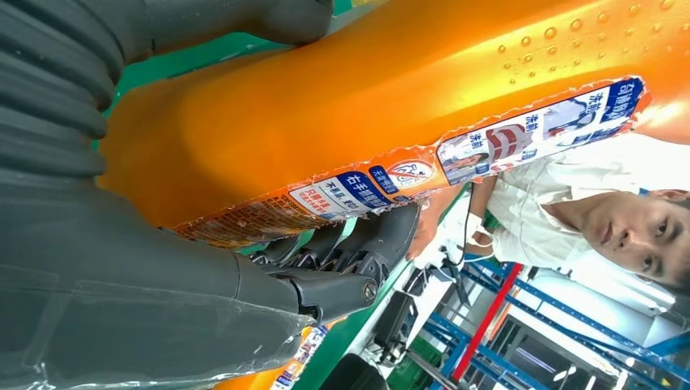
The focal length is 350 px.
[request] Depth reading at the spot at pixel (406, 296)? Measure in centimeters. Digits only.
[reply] 91.0
